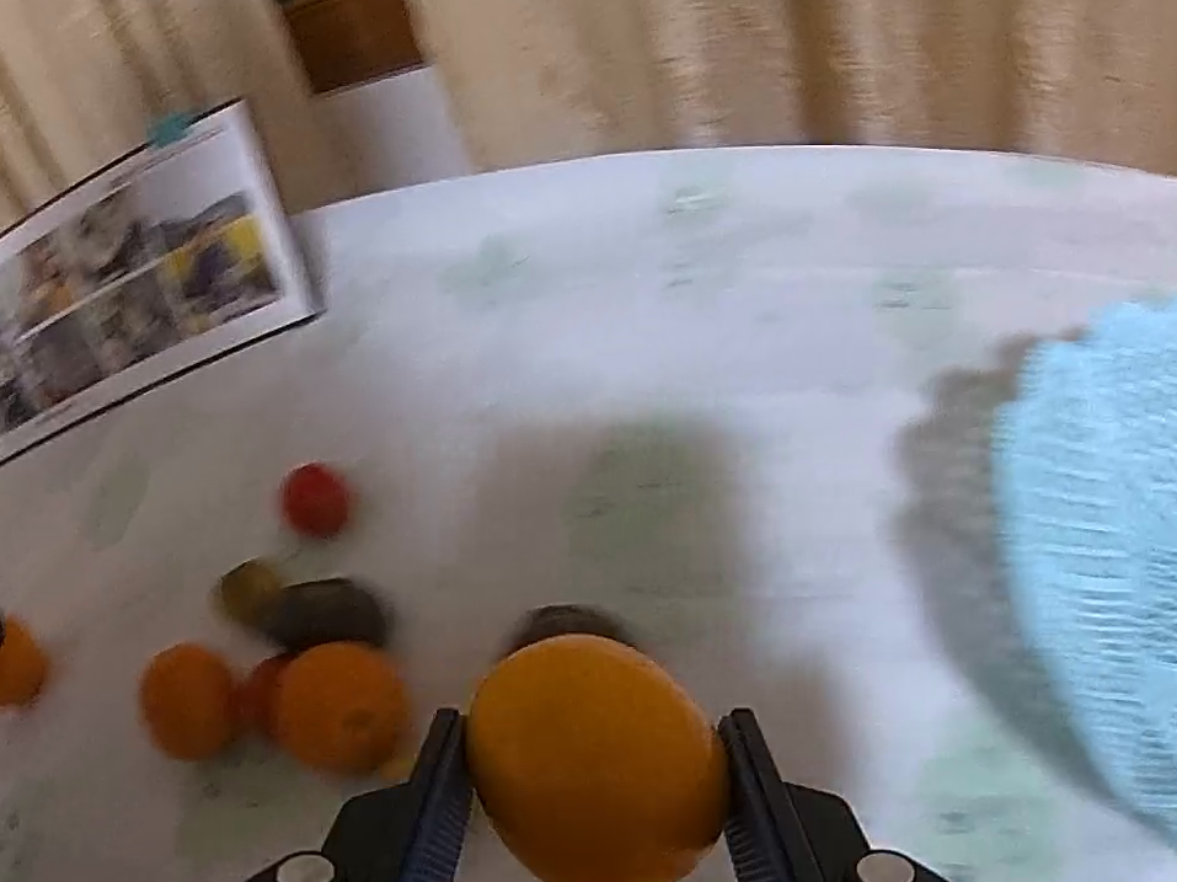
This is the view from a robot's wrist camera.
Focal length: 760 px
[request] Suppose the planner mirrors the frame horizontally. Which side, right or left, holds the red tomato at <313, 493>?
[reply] Right
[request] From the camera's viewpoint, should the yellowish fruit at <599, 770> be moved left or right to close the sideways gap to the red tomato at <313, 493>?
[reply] Left
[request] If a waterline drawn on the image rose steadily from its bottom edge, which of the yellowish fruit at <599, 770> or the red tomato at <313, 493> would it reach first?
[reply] The yellowish fruit
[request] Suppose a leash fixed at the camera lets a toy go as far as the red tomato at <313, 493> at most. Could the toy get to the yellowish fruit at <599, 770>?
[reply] Yes
